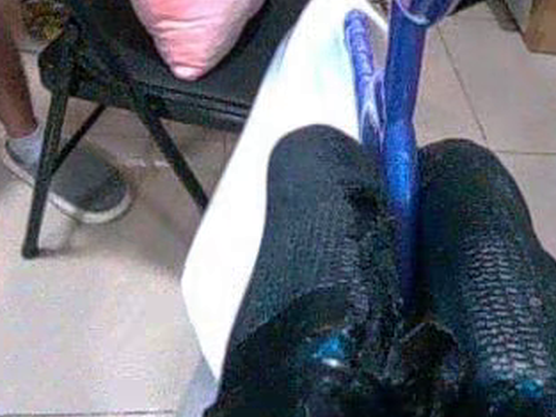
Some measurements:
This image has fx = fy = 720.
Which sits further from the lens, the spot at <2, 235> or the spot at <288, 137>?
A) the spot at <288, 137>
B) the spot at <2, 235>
B) the spot at <2, 235>
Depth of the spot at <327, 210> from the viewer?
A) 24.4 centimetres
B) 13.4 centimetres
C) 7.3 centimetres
C) 7.3 centimetres
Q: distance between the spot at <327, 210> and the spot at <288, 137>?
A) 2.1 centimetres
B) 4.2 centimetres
A) 2.1 centimetres
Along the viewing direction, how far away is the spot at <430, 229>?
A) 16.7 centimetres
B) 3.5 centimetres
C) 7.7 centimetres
C) 7.7 centimetres
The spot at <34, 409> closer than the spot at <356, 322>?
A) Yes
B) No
B) No
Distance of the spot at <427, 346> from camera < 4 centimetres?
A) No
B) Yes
A) No
